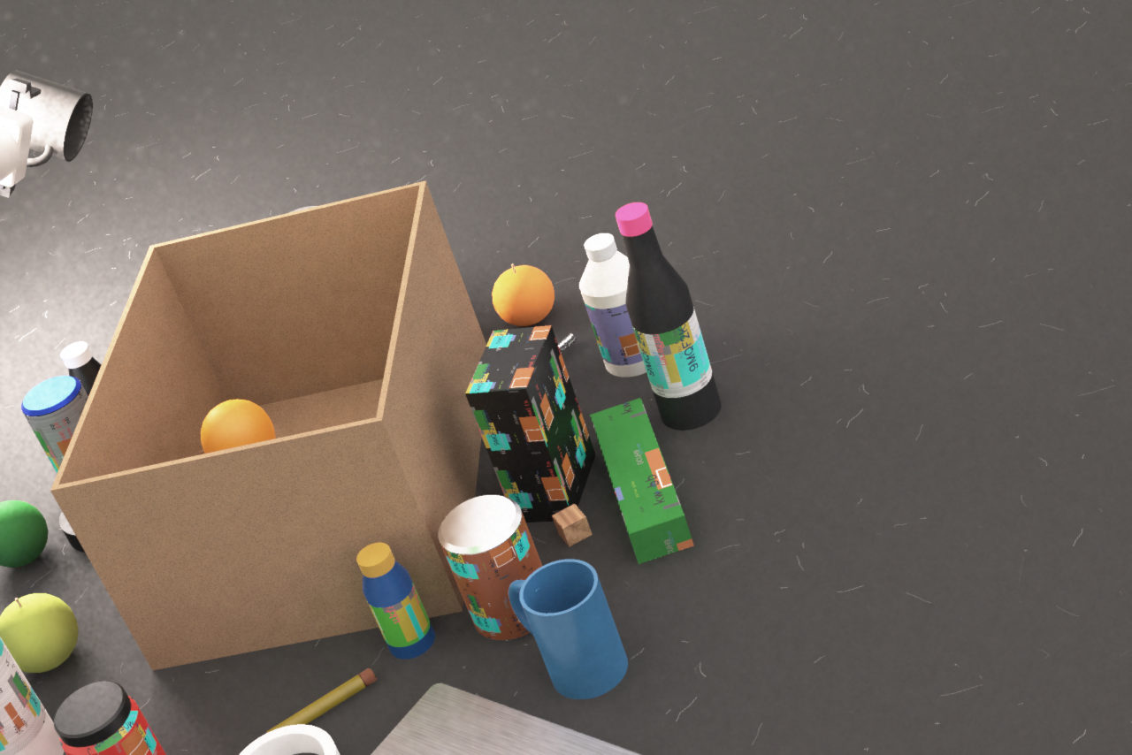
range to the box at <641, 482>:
5.4 feet
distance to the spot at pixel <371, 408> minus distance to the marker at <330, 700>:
1.2 feet
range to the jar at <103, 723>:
4.9 feet
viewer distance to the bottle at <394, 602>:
5.1 feet
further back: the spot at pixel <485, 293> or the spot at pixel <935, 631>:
the spot at pixel <485, 293>
